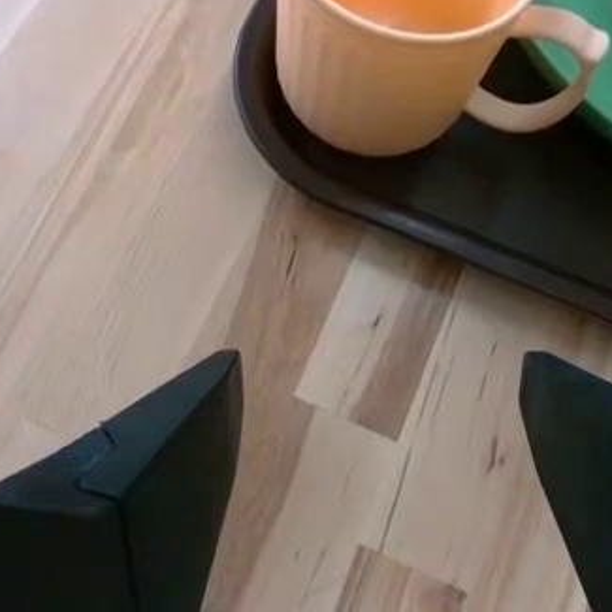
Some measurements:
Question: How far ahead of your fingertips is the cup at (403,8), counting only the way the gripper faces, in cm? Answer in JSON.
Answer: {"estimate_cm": 19.5}

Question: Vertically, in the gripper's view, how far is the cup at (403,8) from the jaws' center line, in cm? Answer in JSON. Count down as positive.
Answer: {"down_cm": -7.5}

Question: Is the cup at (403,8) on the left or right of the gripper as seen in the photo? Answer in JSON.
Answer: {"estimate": "right"}

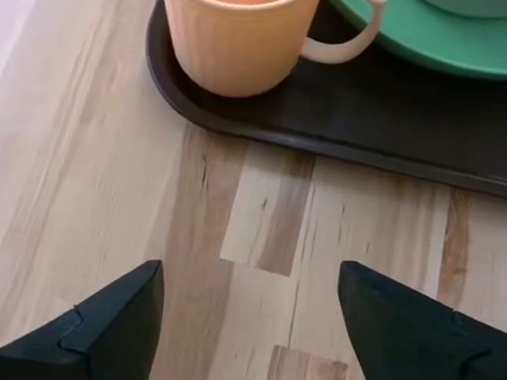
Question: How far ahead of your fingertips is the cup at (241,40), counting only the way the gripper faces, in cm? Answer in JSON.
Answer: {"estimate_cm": 11.2}

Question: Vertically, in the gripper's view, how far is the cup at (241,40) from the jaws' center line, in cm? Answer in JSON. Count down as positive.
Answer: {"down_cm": -7.1}

